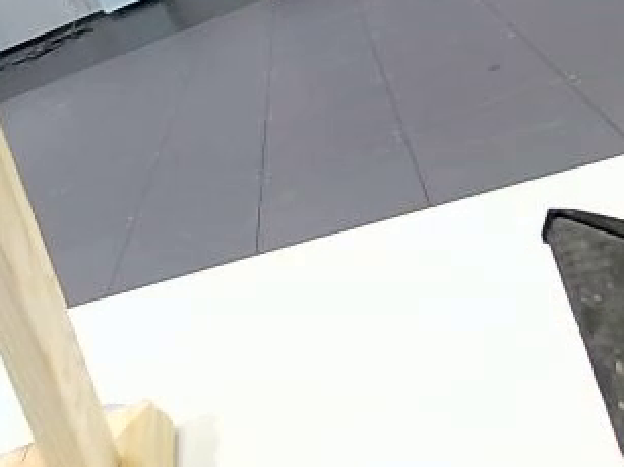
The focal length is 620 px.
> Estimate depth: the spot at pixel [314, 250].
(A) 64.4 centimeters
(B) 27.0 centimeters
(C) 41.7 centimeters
C
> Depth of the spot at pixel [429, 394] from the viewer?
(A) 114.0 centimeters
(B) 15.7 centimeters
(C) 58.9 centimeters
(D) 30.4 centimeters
D
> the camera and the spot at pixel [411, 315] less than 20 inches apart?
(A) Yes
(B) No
A
